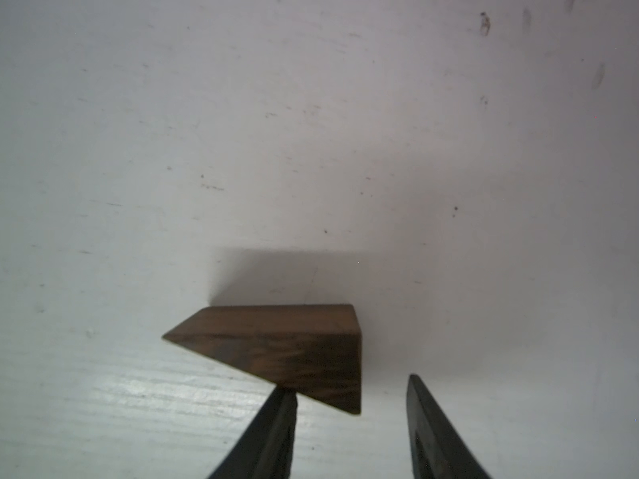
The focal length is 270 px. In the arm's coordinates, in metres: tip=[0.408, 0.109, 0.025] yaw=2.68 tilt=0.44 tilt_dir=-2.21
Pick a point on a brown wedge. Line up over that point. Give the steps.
Brown wedge: at (292, 348)
Where the gripper would land: (345, 391)
Error right in the picture ≈ -0.018 m
Error up in the picture ≈ 0.020 m
Picture right, in the arm's axes = (cos(yaw), sin(yaw)) = (cos(2.68), sin(2.68)) = (-0.895, 0.445)
Picture up, in the arm's axes = (-sin(yaw), cos(yaw)) = (-0.445, -0.895)
Move = error right × picture right + error up × picture up = -0.018 × (-0.895, 0.445) + 0.020 × (-0.445, -0.895) = (0.007, -0.026) m
New position = tip + move = (0.408, 0.109) + (0.007, -0.026) = (0.415, 0.083) m
Distance to move = √(0.007² + (-0.026)²) = 0.027 m
Lined up already (within 0.02 m)? 0.027 ≥ 0.02, so no
